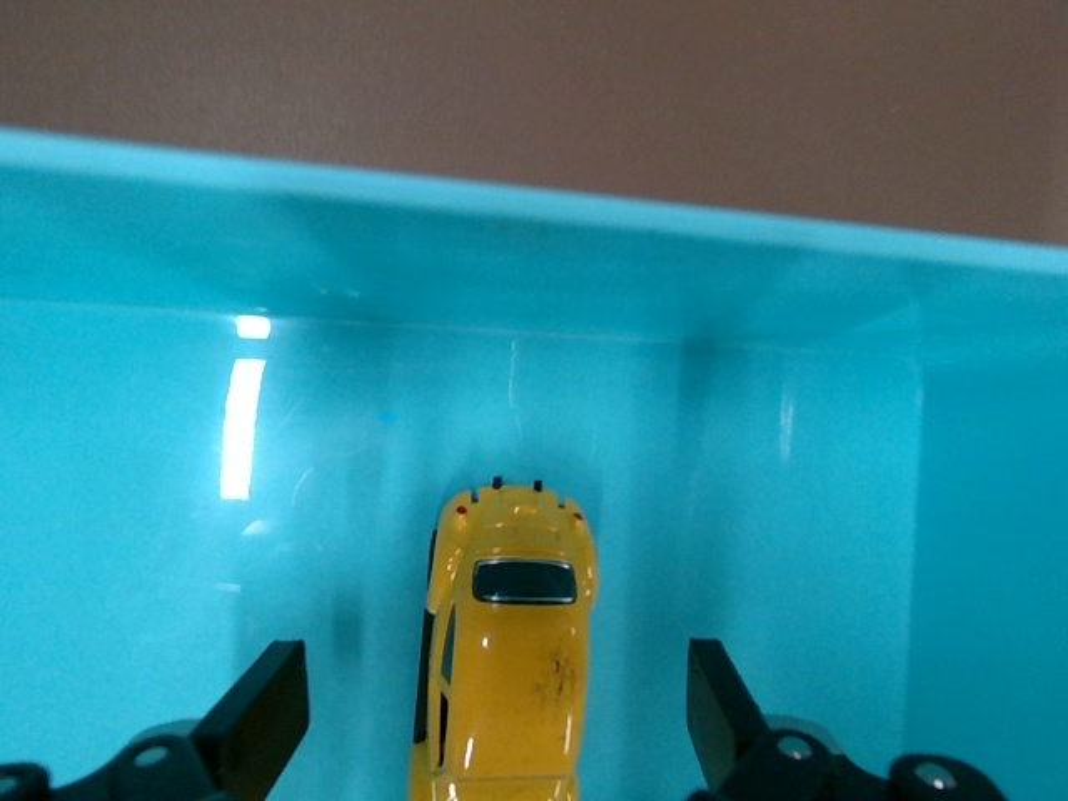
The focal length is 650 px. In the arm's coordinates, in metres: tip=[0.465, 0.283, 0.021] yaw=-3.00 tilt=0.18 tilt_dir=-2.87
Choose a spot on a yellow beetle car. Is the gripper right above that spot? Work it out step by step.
Yellow beetle car: pixel (513, 558)
Where the gripper would land: (498, 652)
Error right in the image ≈ 0.005 m
Error up in the image ≈ 0.025 m
Image right, in the arm's axes = (cos(yaw), sin(yaw)) = (cos(-3.00), sin(-3.00)) = (-0.990, -0.141)
Image up, in the arm's axes = (-sin(yaw), cos(yaw)) = (0.141, -0.990)
Move = error right × image right + error up × image up = 0.005 × (-0.990, -0.141) + 0.025 × (0.141, -0.990) = (-0.001, -0.025) m
Goal = tip + move = (0.465, 0.283) + (-0.001, -0.025) = (0.464, 0.258) m
Length of the move = √((-0.001)² + (-0.025)²) = 0.025 m
Lined up (within 0.02 m)? 0.025 ≥ 0.02, so no
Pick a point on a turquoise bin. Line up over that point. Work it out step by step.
Turquoise bin: pixel (798, 418)
Where the gripper would land: (498, 652)
Error right in the image ≈ 0.101 m
Error up in the image ≈ 0.054 m
Image right, in the arm's axes = (cos(yaw), sin(yaw)) = (cos(-3.00), sin(-3.00)) = (-0.990, -0.141)
Image up, in the arm's axes = (-sin(yaw), cos(yaw)) = (0.141, -0.990)
Move = error right × image right + error up × image up = 0.101 × (-0.990, -0.141) + 0.054 × (0.141, -0.990) = (-0.092, -0.068) m
Goal = tip + move = (0.465, 0.283) + (-0.092, -0.068) = (0.373, 0.215) m
Length of the move = √((-0.092)² + (-0.068)²) = 0.114 m
Lined up already (within 0.02 m)? 0.114 ≥ 0.02, so no
